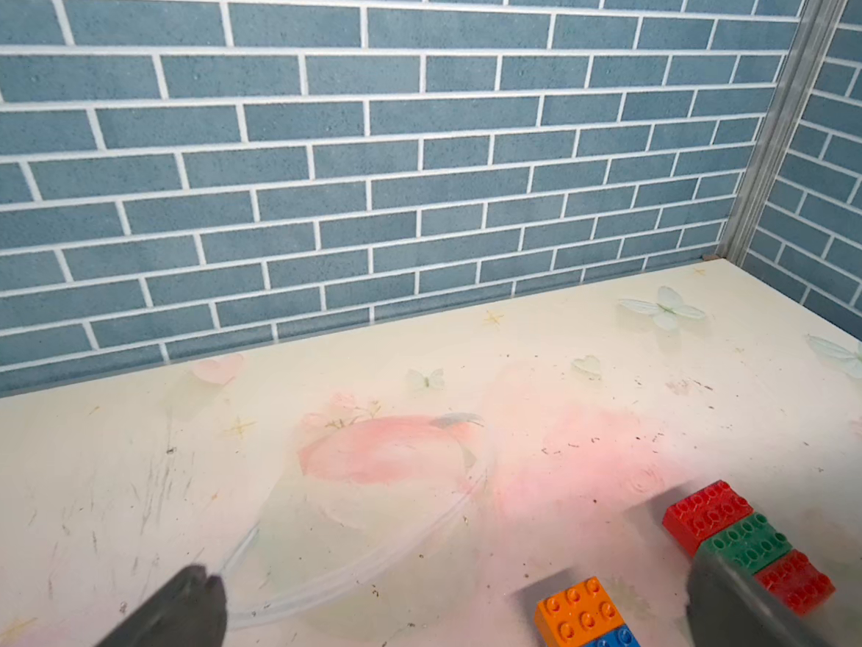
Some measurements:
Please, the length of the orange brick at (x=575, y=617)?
Around 51 millimetres, longest side.
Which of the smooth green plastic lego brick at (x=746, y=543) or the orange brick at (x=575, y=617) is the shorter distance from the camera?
The orange brick is in front.
